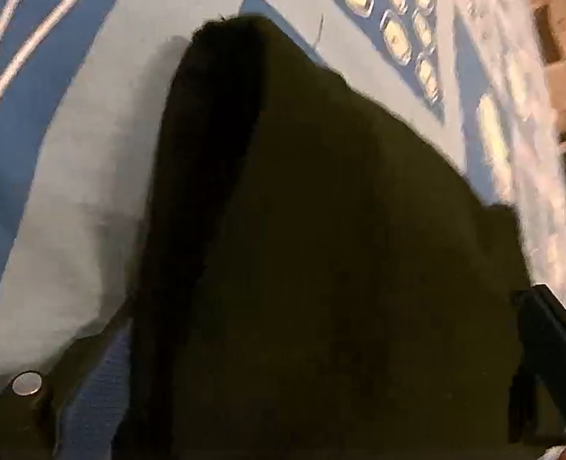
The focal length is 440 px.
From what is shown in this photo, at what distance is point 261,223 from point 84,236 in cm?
5.3

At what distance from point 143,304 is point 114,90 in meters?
0.056

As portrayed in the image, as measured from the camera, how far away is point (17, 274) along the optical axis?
0.083 meters

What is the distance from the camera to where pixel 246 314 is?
0.405 feet

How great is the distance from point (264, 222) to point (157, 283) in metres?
0.038

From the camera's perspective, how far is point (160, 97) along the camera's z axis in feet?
0.391

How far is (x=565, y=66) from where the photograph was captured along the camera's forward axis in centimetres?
209.4

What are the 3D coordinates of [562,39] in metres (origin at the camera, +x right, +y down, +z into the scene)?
(1.740, -1.151, 2.149)

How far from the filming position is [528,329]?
0.100m

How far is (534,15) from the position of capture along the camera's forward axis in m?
2.350

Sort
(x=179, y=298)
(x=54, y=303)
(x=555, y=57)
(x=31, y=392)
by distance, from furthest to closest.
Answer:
(x=555, y=57) > (x=179, y=298) > (x=54, y=303) > (x=31, y=392)

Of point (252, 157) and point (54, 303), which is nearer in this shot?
point (54, 303)

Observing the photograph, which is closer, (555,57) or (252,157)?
(252,157)

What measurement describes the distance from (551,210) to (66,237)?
37.90 inches

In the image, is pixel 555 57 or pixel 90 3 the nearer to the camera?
pixel 90 3

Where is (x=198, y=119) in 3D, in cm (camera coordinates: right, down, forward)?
(-2.5, -3.1, 12.2)

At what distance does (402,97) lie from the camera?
0.852 feet

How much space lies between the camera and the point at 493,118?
1.604 feet

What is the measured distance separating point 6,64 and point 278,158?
84 mm

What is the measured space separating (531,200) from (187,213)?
0.654 metres

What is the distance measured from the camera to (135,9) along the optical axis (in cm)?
11.3

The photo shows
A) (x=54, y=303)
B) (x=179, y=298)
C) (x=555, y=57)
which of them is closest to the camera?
(x=54, y=303)

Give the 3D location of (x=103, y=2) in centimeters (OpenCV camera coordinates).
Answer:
(-5.3, -6.1, 10.5)
